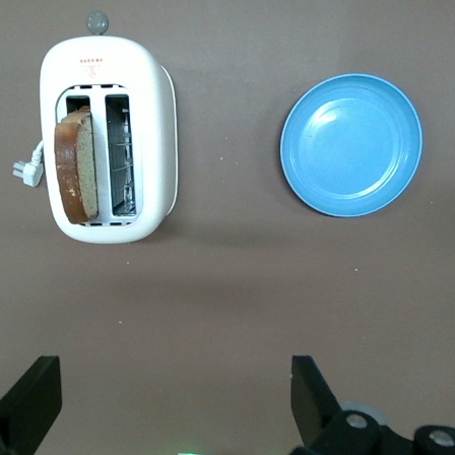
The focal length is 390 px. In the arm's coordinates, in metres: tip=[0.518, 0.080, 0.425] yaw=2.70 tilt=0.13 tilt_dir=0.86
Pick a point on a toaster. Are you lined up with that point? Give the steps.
Toaster: pixel (108, 78)
Going straight down, the gripper lands at: (205, 194)
Offset right in the image ≈ -0.092 m
Offset up in the image ≈ 0.149 m
Image right, in the arm's axes = (cos(yaw), sin(yaw)) = (cos(2.70), sin(2.70)) = (-0.904, 0.427)
Image up, in the arm's axes = (-sin(yaw), cos(yaw)) = (-0.427, -0.904)
Move = offset right * image right + offset up * image up = -0.092 * (-0.904, 0.427) + 0.149 * (-0.427, -0.904) = (0.020, -0.174) m
New position = tip + move = (0.518, 0.080) + (0.020, -0.174) = (0.538, -0.094) m
Distance to move = sqrt(0.020^2 + (-0.174)^2) = 0.175 m
Lined up (within 0.02 m)? 0.175 >= 0.02, so no
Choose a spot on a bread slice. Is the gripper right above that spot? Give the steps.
Bread slice: pixel (73, 132)
Going straight down, the gripper lands at: (205, 194)
Offset right in the image ≈ -0.111 m
Offset up in the image ≈ 0.096 m
Image right, in the arm's axes = (cos(yaw), sin(yaw)) = (cos(2.70), sin(2.70)) = (-0.904, 0.427)
Image up, in the arm's axes = (-sin(yaw), cos(yaw)) = (-0.427, -0.904)
Move = offset right * image right + offset up * image up = -0.111 * (-0.904, 0.427) + 0.096 * (-0.427, -0.904) = (0.059, -0.134) m
New position = tip + move = (0.518, 0.080) + (0.059, -0.134) = (0.577, -0.054) m
Distance to move = sqrt(0.059^2 + (-0.134)^2) = 0.146 m
Lined up (within 0.02 m)? 0.146 >= 0.02, so no
